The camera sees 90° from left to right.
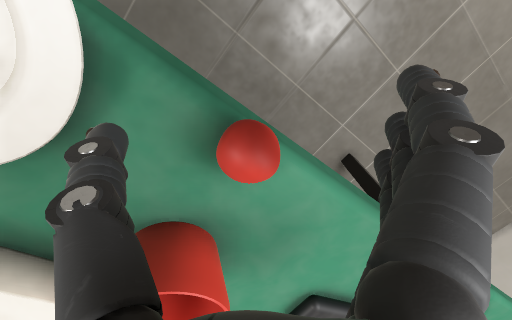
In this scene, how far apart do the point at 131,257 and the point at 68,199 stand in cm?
3.3

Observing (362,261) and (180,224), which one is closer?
(180,224)

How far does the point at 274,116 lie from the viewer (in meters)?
1.076

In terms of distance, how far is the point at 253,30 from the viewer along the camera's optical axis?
0.885 m

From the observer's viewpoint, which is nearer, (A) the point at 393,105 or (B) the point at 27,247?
(B) the point at 27,247

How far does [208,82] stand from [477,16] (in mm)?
1275

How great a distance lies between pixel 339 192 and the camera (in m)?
0.276

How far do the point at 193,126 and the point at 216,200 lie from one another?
0.264 feet

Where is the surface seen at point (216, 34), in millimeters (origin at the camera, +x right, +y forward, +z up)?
(-133, 872, 424)

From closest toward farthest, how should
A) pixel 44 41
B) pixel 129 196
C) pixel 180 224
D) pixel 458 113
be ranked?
pixel 458 113, pixel 44 41, pixel 129 196, pixel 180 224

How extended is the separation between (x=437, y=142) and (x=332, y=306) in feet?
1.234

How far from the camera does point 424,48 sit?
3.371 ft

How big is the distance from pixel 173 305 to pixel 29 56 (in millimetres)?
253

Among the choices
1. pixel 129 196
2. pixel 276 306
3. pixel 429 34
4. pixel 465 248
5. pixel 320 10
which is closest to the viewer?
pixel 465 248

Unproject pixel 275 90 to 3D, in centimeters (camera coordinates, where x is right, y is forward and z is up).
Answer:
(7.7, 101.5, 27.3)

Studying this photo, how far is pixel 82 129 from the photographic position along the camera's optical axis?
0.190 meters

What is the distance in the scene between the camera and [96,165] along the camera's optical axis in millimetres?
102

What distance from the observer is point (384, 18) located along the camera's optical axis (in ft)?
3.079

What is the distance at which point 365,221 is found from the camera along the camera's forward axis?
12.06 inches

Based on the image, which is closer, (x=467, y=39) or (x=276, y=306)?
(x=276, y=306)

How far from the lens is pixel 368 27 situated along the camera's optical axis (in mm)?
946

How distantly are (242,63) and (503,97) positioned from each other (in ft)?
4.141

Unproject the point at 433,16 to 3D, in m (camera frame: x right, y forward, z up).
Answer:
(0.663, 0.965, 0.536)
